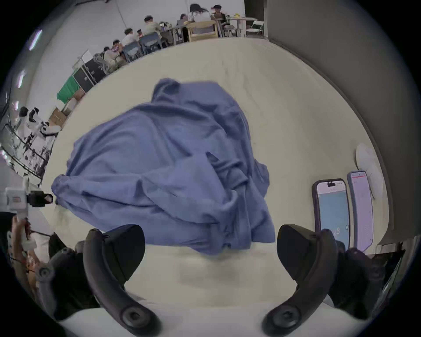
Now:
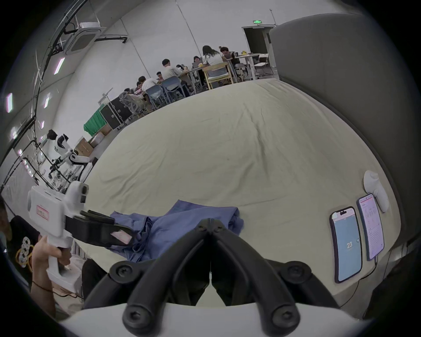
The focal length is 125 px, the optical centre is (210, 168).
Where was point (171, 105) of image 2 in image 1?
[143, 58]
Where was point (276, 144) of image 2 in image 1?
[248, 90]
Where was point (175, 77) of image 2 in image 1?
[155, 33]
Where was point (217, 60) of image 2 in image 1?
[204, 17]
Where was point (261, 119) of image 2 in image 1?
[235, 66]
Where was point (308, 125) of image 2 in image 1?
[292, 80]
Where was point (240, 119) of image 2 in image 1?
[211, 65]
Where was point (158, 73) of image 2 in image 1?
[139, 31]
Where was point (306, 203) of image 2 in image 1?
[280, 163]
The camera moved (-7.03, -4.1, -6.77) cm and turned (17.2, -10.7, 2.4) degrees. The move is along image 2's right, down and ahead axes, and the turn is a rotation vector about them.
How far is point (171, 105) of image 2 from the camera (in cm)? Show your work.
Same point in image 1: (143, 58)
Lens distortion: too large to triangulate
Depth ≈ 117.2 cm
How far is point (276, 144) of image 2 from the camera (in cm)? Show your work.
Same point in image 1: (248, 90)
Lens distortion: too large to triangulate
Depth ≈ 36.1 cm
